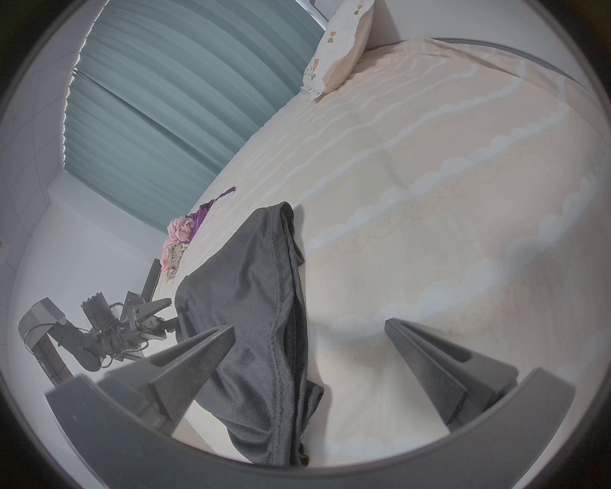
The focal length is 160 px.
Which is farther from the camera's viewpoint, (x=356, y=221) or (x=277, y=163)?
(x=277, y=163)

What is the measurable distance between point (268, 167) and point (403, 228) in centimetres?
33.5

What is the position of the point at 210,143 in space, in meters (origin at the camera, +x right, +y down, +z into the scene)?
(-0.911, -0.976, 1.299)

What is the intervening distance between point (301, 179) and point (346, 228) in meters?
0.124

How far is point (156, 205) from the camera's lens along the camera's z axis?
178.3 cm

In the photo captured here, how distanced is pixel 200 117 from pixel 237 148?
0.462m

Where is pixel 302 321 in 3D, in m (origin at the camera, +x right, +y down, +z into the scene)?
(-0.002, 0.056, 0.114)

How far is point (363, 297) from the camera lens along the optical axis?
0.324ft

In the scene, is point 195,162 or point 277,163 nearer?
point 277,163

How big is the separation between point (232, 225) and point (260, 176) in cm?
13.0

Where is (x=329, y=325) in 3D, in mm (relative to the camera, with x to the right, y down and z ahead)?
(16, 54, 104)

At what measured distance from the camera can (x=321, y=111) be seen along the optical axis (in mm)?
323

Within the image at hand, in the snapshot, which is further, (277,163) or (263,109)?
(263,109)

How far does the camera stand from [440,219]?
0.281 feet

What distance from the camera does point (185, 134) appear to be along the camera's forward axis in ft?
3.839

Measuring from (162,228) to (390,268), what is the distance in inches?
124.23

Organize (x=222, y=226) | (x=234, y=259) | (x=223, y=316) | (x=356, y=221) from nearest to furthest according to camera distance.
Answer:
1. (x=356, y=221)
2. (x=223, y=316)
3. (x=234, y=259)
4. (x=222, y=226)

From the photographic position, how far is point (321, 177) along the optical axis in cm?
19.2

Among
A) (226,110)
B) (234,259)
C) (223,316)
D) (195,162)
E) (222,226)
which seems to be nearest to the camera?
(223,316)

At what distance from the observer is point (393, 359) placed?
71mm

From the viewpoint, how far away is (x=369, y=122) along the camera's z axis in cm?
18.3

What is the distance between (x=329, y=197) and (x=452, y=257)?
0.121 metres

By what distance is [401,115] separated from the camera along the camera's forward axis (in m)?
0.149
